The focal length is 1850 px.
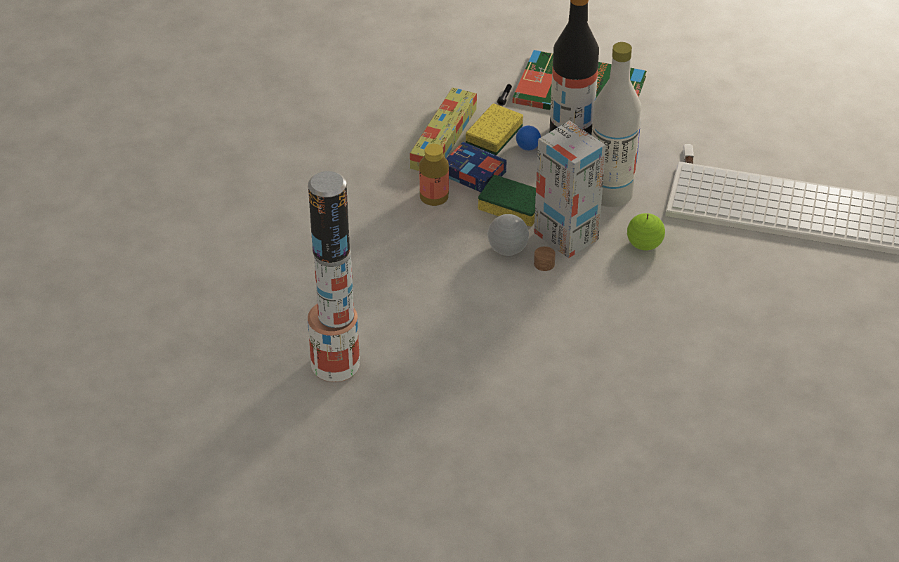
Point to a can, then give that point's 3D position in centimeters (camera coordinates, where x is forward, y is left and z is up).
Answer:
[329,216], at (256.4, 16.7, 8.9)

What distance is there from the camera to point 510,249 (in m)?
2.96

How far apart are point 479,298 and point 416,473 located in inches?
14.53

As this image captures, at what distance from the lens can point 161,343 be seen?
9.370ft

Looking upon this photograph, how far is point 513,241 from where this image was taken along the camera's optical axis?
2953mm

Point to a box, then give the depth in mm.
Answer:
(569, 188), 2894 mm

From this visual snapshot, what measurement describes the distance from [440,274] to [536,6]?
0.74m

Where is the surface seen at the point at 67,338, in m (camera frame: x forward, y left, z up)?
(2.865, 0.591, -0.088)

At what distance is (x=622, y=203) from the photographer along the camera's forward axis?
10.109 feet

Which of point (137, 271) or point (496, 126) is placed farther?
point (496, 126)

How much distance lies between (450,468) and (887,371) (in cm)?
69.1

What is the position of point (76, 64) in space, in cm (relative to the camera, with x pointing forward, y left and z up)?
(335.3, 67.4, 39.1)

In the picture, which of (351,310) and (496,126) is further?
(496,126)

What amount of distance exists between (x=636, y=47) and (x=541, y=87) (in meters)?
0.22

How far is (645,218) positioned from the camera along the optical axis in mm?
2978

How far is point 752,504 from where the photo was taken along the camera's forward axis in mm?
2632

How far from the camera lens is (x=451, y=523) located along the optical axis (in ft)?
8.56

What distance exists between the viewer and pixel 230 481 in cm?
266.1

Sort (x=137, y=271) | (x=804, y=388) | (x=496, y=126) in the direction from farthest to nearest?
1. (x=496, y=126)
2. (x=137, y=271)
3. (x=804, y=388)
